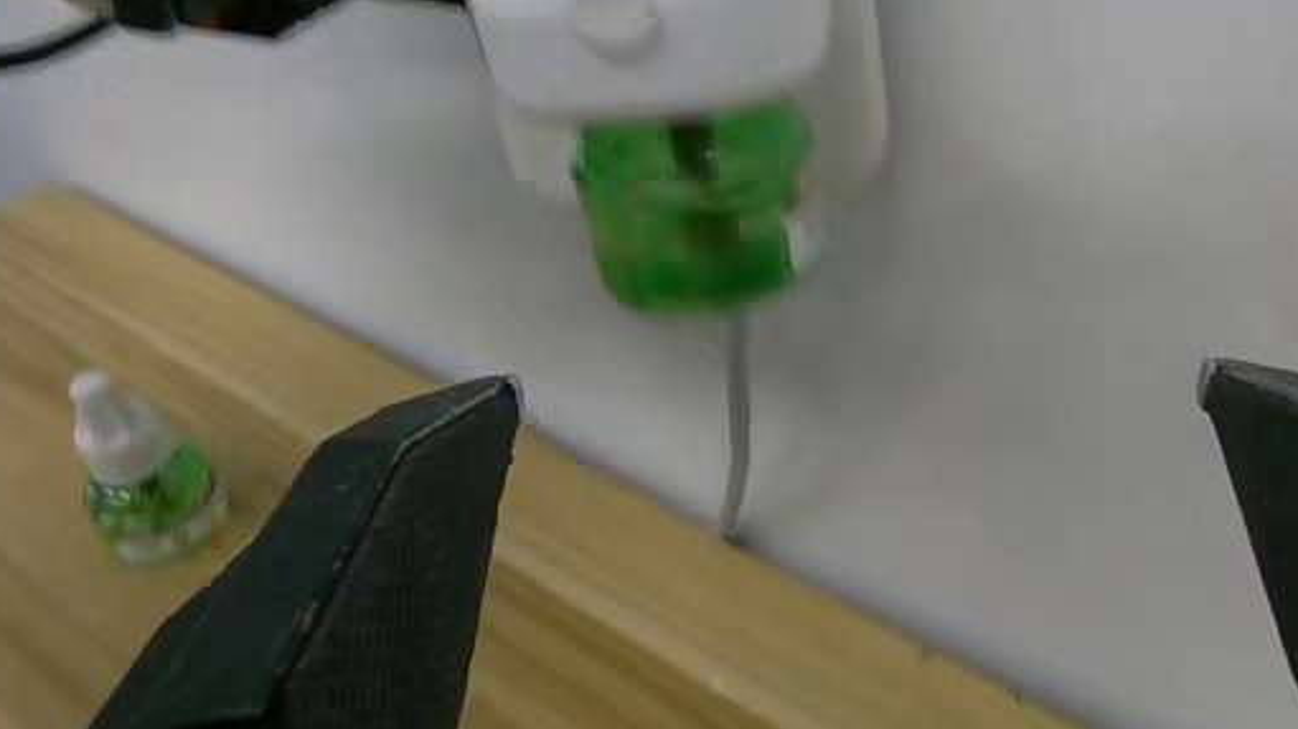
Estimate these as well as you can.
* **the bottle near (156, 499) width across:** 4 cm
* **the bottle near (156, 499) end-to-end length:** 7 cm
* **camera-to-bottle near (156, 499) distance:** 38 cm
